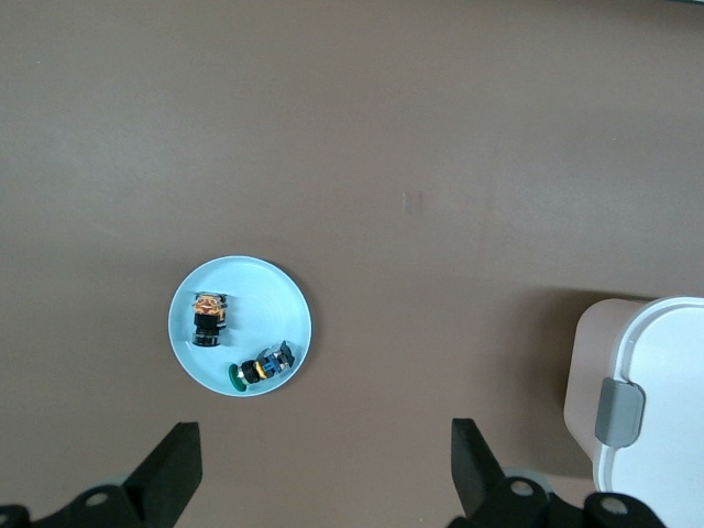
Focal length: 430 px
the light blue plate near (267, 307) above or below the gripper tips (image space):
Above
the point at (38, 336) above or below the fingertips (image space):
Above
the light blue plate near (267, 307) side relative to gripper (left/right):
Left
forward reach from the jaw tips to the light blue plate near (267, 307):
397 mm
